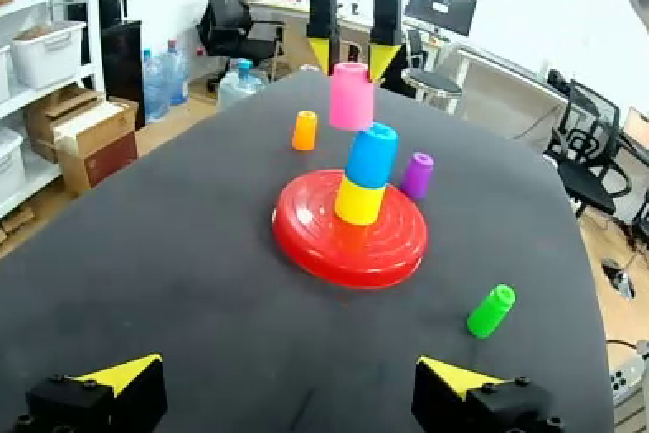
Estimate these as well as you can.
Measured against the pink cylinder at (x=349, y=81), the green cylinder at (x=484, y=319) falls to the right in the image.
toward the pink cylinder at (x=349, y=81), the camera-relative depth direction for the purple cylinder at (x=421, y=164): closer
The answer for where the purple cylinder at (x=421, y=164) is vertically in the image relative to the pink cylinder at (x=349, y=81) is down.
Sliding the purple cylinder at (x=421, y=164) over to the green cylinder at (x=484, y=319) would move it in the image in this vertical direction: down.
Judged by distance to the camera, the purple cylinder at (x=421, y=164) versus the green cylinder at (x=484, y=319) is farther.
